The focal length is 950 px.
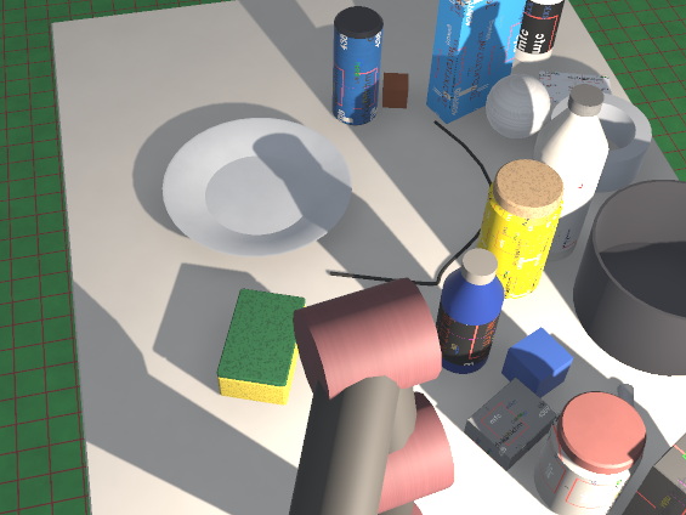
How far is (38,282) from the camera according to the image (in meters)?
1.912

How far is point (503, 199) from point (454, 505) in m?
0.273

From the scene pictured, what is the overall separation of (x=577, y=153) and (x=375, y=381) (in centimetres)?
38.7

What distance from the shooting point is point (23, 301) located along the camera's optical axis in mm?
1881

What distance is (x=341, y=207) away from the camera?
99.7 cm

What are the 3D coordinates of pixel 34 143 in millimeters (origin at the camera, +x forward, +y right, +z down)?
(2152, -700, -258)

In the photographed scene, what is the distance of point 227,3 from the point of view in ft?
4.062

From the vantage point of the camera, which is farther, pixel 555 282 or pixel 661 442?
pixel 555 282

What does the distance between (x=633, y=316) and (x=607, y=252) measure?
0.148 m

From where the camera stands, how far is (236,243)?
0.972m

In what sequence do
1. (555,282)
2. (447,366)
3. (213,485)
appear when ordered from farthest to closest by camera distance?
(555,282), (447,366), (213,485)

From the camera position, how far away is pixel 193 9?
122.8 cm

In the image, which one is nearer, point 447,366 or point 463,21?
point 447,366

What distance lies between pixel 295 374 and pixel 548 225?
27.2cm

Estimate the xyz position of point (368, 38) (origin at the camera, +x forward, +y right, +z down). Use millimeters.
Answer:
(1000, 27, -231)

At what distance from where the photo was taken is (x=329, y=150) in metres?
1.050

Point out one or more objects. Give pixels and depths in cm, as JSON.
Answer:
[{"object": "jar", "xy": [521, 222], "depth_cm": 85.8}, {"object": "cube", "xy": [395, 90], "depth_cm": 110.1}, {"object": "can", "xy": [356, 64], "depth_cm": 102.6}, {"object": "bottle", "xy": [469, 312], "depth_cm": 82.2}]

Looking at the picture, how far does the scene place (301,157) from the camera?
105.7cm
